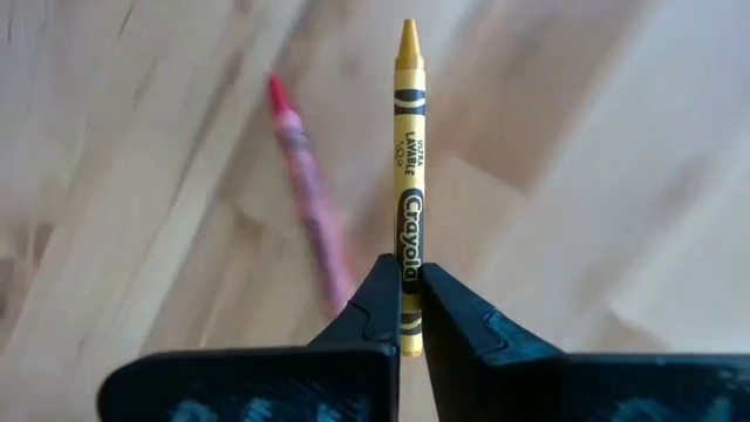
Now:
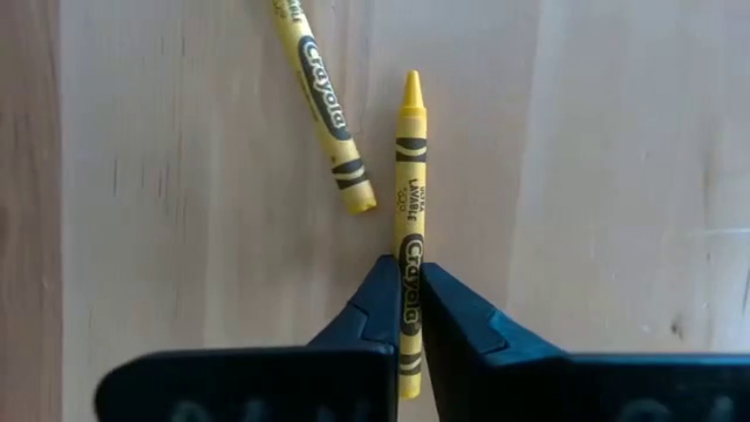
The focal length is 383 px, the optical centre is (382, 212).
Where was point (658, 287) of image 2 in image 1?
out of view
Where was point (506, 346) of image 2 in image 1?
on the gripper
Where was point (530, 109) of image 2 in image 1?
out of view
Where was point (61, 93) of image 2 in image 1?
out of view
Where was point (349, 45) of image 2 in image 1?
out of view
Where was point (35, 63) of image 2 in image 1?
out of view
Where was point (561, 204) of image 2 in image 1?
out of view
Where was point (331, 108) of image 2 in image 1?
out of view
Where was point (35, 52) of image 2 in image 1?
out of view
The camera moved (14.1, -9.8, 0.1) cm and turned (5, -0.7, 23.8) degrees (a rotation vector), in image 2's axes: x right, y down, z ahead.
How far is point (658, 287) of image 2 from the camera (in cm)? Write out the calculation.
Same point in image 1: out of view, so can't triangulate
Depth ~ 11.3 cm
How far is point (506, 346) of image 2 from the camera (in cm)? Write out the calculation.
Same point in image 1: it moves with the camera, so can't triangulate
Depth ~ 6.2 cm
